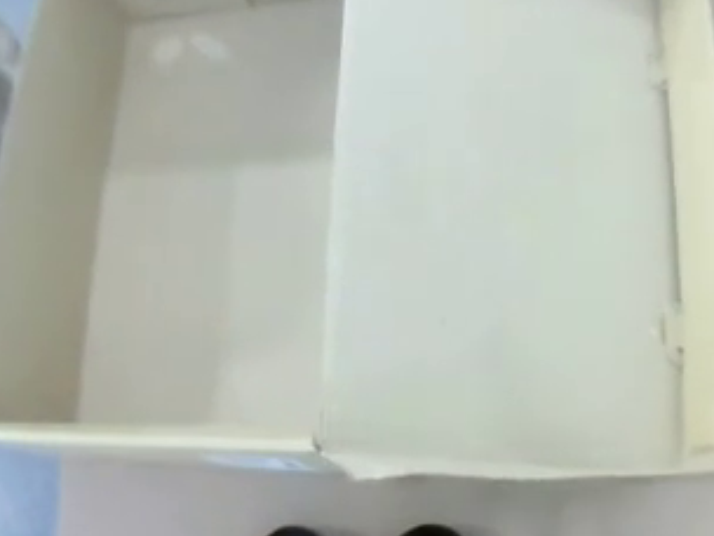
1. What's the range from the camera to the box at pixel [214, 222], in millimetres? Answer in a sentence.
From the viewpoint of this photo, the box at pixel [214, 222] is 563 millimetres away.
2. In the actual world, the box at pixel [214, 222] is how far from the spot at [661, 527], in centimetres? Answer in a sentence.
In the real scene, the box at pixel [214, 222] and the spot at [661, 527] are separated by 33.9 centimetres, point to point.
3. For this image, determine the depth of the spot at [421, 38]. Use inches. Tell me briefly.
The depth of the spot at [421, 38] is 17.5 inches.
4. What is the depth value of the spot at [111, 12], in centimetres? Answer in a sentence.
The spot at [111, 12] has a depth from the camera of 60.1 centimetres.
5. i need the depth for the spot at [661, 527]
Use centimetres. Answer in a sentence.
From the lens, the spot at [661, 527] is about 43.7 centimetres away.
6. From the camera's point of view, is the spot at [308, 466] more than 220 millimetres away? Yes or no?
yes
